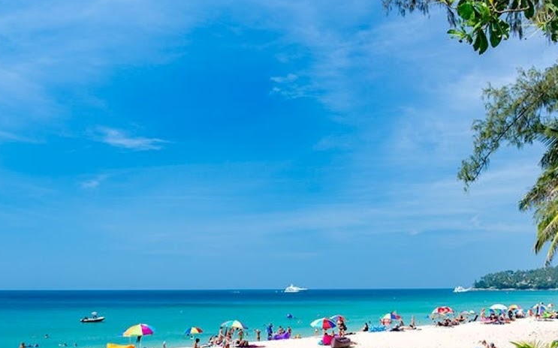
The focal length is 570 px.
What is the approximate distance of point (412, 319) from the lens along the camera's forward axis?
59.8m

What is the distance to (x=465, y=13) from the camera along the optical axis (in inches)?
159

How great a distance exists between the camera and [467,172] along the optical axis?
49.3 ft

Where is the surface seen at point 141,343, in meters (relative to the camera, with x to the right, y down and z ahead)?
(-10.69, 13.40, 46.54)

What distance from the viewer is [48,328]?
63.0m

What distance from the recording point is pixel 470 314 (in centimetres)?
7557

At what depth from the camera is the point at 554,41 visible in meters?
4.49

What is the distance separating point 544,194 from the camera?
1568 centimetres

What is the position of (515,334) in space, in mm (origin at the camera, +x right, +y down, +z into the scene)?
(17934, 12057, 42347)

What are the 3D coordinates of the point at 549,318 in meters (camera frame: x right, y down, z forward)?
(27.99, 14.86, 57.59)

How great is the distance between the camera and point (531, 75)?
562 inches

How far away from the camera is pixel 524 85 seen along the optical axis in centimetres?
1440
